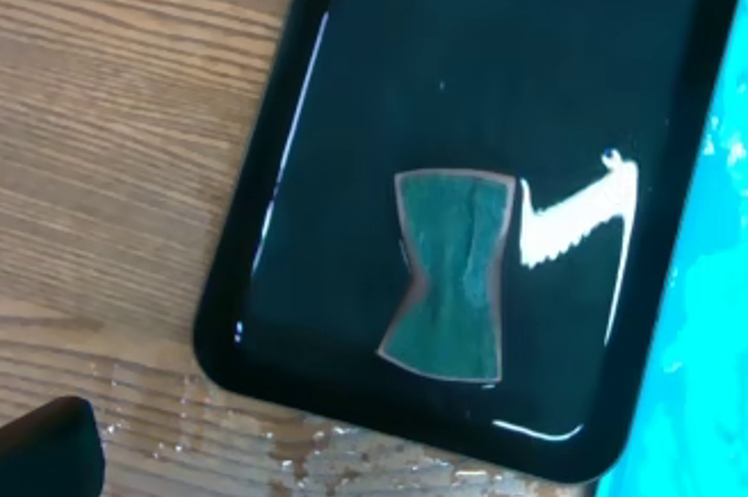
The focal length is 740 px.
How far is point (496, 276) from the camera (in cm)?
32.5
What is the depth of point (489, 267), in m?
0.32
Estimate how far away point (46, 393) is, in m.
0.34
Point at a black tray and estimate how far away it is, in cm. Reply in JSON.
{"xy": [258, 199], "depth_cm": 33.4}
